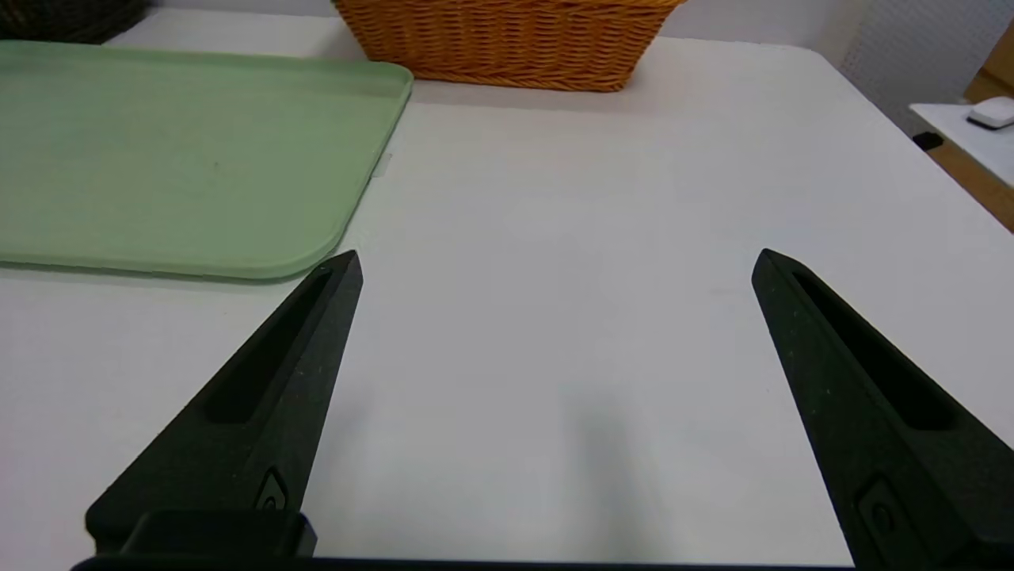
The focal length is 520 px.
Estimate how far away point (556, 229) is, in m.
0.290
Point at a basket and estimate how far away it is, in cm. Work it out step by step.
Pixel: (543, 44)
Endpoints: (361, 45), (646, 45)
Apparent span = 646 − 361 = 285 px
Actual span ≈ 23.3 cm
Depth = focal length × actual span / apparent span = 520 × 23.3 / 285 = 42.5 cm
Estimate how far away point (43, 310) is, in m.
0.236
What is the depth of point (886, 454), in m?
0.078
